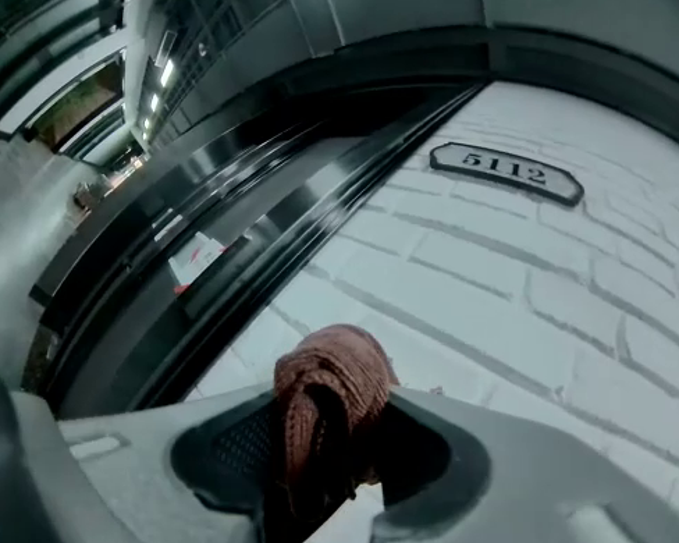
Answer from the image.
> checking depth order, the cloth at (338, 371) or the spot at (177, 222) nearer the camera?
The cloth at (338, 371)
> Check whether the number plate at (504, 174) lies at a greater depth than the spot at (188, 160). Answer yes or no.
No
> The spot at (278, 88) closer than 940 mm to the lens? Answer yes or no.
No
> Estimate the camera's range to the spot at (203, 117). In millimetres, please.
2804 mm
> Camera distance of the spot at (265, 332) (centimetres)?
21.9 cm
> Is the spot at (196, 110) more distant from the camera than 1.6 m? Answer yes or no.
Yes
